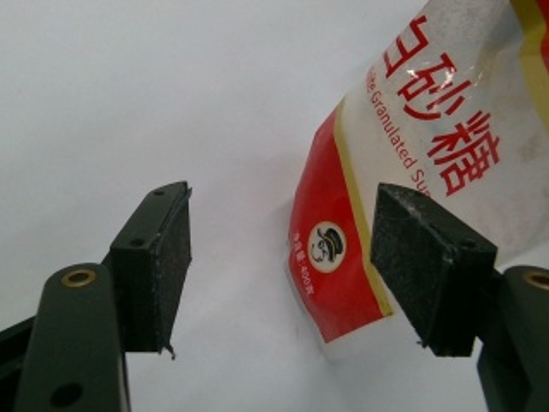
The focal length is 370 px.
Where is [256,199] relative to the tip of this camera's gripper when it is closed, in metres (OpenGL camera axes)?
(-0.012, 0.005, -0.103)

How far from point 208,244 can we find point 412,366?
122 mm

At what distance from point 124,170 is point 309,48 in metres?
0.191

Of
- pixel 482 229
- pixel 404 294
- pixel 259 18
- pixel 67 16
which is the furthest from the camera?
pixel 259 18

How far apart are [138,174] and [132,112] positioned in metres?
0.045

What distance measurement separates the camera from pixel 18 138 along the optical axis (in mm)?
185

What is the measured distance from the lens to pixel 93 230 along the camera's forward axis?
0.572ft

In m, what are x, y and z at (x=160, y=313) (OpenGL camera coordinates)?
(-0.024, -0.022, -0.076)

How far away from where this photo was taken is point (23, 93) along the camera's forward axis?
0.654 feet

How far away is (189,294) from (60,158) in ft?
0.324

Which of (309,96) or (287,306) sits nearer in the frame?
(287,306)

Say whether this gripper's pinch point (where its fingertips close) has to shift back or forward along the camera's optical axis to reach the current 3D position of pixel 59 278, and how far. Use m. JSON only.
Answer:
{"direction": "back", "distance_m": 0.044}

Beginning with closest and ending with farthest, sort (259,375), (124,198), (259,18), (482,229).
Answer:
1. (482,229)
2. (259,375)
3. (124,198)
4. (259,18)

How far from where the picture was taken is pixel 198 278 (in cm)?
18.0

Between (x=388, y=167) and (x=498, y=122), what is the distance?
0.132 feet

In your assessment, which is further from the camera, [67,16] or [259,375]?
[67,16]

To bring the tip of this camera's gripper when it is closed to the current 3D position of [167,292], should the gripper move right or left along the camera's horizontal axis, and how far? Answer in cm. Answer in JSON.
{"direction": "left", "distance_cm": 2.5}

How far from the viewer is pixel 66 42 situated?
228 millimetres

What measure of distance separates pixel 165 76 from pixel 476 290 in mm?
224

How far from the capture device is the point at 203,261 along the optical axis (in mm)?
186

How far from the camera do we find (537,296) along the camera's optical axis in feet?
0.221

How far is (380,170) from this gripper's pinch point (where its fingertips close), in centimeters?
5.6

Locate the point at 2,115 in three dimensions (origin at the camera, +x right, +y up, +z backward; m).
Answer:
(-0.146, 0.048, -0.188)

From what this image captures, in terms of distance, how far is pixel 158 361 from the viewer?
6.13 inches

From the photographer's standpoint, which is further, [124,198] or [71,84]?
[71,84]

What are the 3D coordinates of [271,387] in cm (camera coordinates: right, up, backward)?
(-0.1, -8.1, -16.7)

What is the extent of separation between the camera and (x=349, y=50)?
1.065 ft
